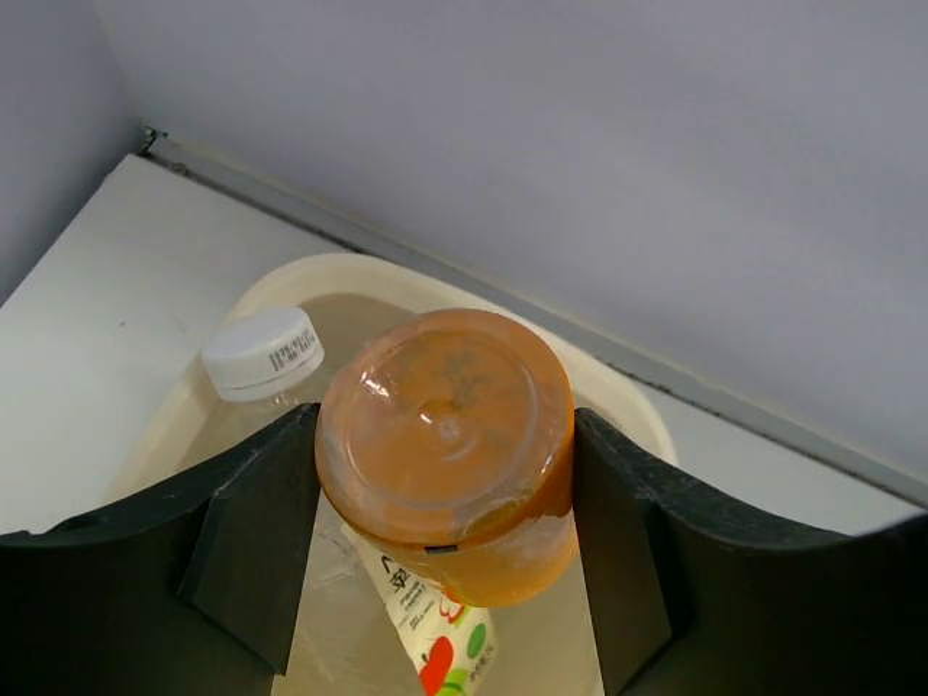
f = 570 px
Is the orange bottle at 445,428 within a radius of 3.6 cm around the gripper fingertips? (yes/no)
=> yes
